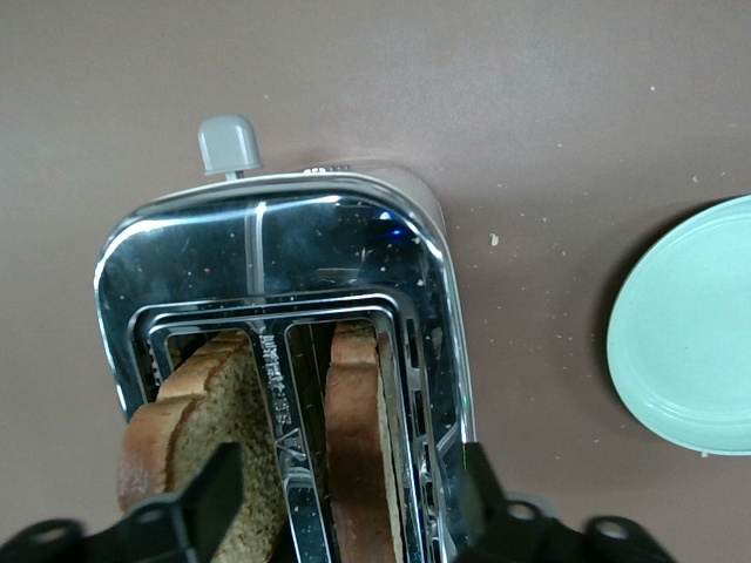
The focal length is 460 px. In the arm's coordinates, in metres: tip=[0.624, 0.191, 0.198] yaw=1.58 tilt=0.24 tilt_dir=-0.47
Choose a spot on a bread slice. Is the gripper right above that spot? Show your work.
Bread slice: at (209, 404)
Going straight down, the gripper lands at: (350, 458)
Offset right in the picture ≈ -0.060 m
Offset up in the picture ≈ 0.011 m
Picture right, in the arm's axes = (cos(yaw), sin(yaw)) = (cos(1.58), sin(1.58)) = (-0.009, 1.000)
Picture up, in the arm's axes = (-sin(yaw), cos(yaw)) = (-1.000, -0.009)
Move = offset right × picture right + offset up × picture up = -0.060 × (-0.009, 1.000) + 0.011 × (-1.000, -0.009) = (-0.010, -0.060) m
Goal = tip + move = (0.624, 0.191) + (-0.010, -0.060) = (0.614, 0.131) m
Distance to move = √((-0.010)² + (-0.060)²) = 0.061 m
Lined up (within 0.02 m)? 0.061 ≥ 0.02, so no
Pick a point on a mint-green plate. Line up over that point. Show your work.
Mint-green plate: at (678, 331)
Going straight down, the gripper lands at: (350, 458)
Offset right in the picture ≈ 0.216 m
Offset up in the picture ≈ -0.031 m (measured in the arm's xy plane; from this camera angle, the point appears above the landing spot)
Picture right, in the arm's axes = (cos(yaw), sin(yaw)) = (cos(1.58), sin(1.58)) = (-0.009, 1.000)
Picture up, in the arm's axes = (-sin(yaw), cos(yaw)) = (-1.000, -0.009)
Move = offset right × picture right + offset up × picture up = 0.216 × (-0.009, 1.000) + (-0.031) × (-1.000, -0.009) = (0.029, 0.216) m
Goal = tip + move = (0.624, 0.191) + (0.029, 0.216) = (0.653, 0.407) m
Distance to move = √(0.029² + 0.216²) = 0.218 m
Lined up already (within 0.02 m)? 0.218 ≥ 0.02, so no
